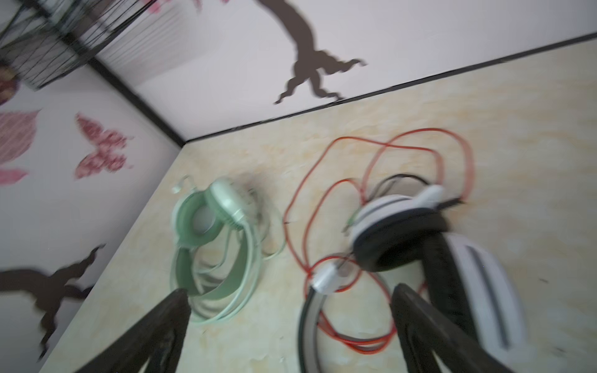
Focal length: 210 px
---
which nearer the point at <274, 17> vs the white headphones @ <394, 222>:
white headphones @ <394, 222>
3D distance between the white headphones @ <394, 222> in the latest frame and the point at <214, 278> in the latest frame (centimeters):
32.9
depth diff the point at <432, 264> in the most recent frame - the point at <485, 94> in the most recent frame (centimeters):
-17.1
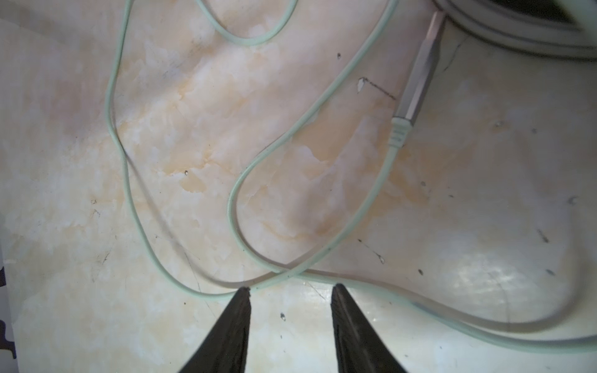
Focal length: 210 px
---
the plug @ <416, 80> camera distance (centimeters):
10.7
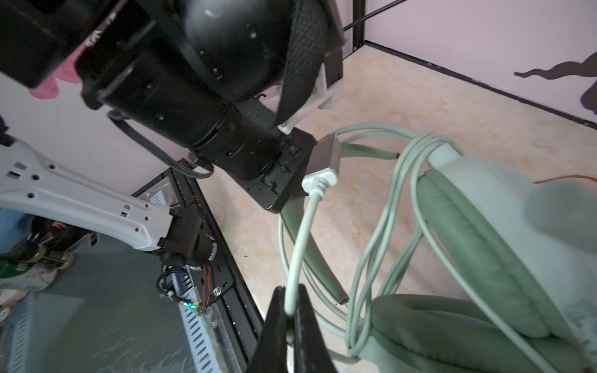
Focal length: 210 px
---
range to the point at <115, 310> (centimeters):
44.9
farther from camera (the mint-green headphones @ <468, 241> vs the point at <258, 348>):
mint-green headphones @ <468, 241>
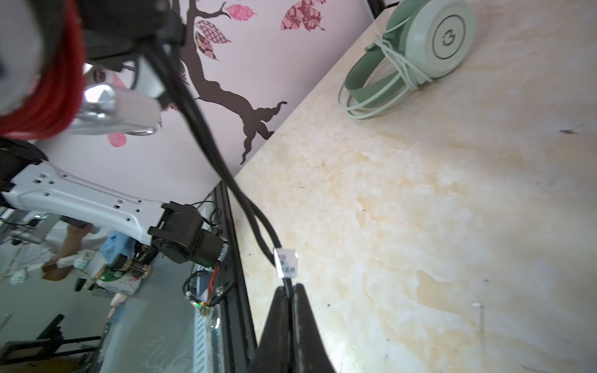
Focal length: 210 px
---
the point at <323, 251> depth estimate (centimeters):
30.5
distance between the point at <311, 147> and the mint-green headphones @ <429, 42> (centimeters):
26.3
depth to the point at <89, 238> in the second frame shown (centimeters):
23.4
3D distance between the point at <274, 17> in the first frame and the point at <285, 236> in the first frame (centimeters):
42.4
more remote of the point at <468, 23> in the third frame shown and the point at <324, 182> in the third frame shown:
point at <468, 23> in the third frame shown
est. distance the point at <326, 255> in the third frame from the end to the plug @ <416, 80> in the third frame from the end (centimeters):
10.2
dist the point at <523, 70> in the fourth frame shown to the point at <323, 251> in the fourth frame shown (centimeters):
33.4
